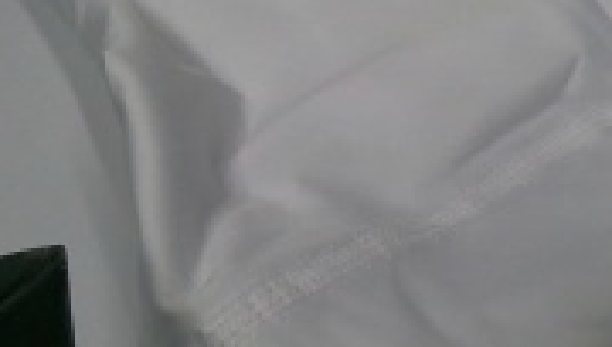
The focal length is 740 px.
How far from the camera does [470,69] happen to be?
160mm

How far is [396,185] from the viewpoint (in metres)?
0.145

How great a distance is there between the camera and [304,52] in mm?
194

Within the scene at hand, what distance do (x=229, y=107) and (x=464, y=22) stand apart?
6.0 centimetres

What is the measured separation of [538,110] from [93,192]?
0.103 m

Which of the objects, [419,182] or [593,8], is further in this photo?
[593,8]

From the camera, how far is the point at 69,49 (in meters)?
0.211

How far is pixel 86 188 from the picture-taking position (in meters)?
0.178

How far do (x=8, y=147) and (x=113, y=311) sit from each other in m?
0.061

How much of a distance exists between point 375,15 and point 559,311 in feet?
0.343

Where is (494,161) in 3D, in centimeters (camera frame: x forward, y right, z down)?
(14.5, 3.8, -0.2)

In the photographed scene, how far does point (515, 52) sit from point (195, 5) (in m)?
0.095

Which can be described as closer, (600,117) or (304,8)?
(600,117)

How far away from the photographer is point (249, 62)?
0.195 metres

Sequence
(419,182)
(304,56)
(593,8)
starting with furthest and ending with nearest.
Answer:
(304,56), (593,8), (419,182)

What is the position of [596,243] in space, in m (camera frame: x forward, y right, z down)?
(0.123, 0.050, 0.012)

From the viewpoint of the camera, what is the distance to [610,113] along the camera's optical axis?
0.151 m

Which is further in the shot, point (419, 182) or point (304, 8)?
point (304, 8)

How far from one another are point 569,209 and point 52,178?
0.120m

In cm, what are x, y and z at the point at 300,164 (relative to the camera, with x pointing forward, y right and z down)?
(15.5, -0.1, -0.2)

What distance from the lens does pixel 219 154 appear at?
0.165 meters

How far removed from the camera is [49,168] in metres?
0.185

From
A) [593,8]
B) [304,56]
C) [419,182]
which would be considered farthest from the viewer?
[304,56]
